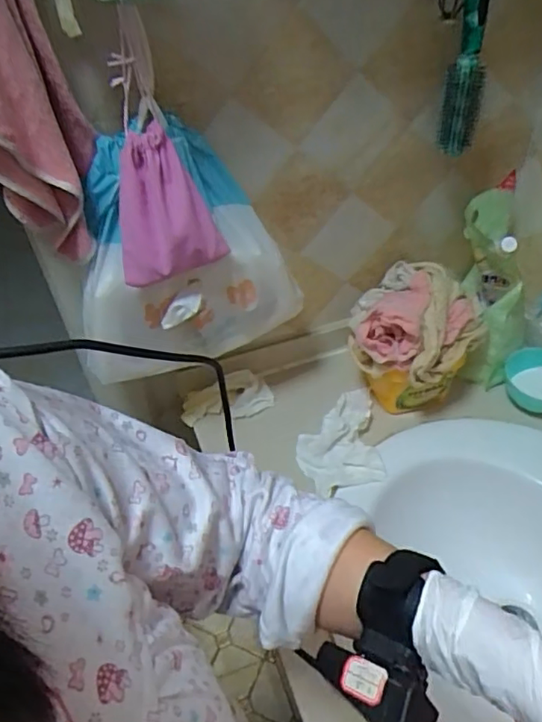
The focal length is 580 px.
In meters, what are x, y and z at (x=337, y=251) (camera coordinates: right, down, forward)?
(0.097, -0.159, 0.843)

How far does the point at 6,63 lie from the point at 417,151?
0.473m

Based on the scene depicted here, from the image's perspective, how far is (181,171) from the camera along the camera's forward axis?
21.11 inches

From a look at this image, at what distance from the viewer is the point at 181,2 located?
487 mm

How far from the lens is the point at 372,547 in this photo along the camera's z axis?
0.361 meters

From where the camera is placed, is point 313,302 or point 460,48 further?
point 313,302

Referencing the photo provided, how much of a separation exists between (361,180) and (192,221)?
0.299 m

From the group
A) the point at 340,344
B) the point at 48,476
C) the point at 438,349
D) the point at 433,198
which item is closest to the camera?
the point at 48,476

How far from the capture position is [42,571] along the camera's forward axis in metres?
0.255

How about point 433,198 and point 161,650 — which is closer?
point 161,650

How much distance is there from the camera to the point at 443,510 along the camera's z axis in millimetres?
741

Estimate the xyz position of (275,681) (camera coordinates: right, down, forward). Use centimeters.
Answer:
(0.9, 70.0, 126.6)

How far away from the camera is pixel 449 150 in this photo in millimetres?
704

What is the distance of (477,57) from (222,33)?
283mm

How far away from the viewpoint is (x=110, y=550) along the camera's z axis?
0.276 metres

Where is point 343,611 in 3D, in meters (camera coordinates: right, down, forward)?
(0.045, 0.157, 0.363)

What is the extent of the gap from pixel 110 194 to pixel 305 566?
1.350 feet

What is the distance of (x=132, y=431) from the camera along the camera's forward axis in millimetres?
371

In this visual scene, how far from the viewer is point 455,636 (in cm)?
30.2

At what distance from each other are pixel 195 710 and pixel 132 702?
0.130ft

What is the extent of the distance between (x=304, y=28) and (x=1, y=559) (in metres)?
0.533

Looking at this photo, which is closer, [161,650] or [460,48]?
[161,650]

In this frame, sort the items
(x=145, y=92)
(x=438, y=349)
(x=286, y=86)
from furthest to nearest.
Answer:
(x=438, y=349) > (x=286, y=86) > (x=145, y=92)
